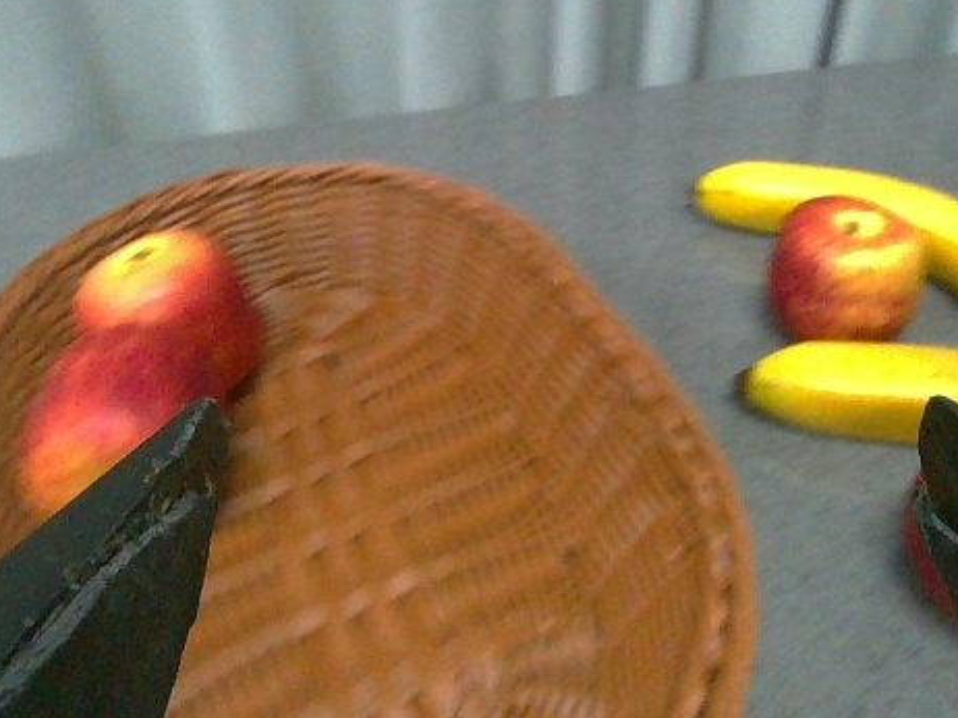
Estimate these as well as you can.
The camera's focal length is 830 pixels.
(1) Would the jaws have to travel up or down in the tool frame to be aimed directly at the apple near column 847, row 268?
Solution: Move down.
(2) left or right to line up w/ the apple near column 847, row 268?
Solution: Pretty sure it's right.
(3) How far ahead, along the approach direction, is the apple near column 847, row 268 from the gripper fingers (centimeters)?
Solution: I'd say 23.0 centimeters.
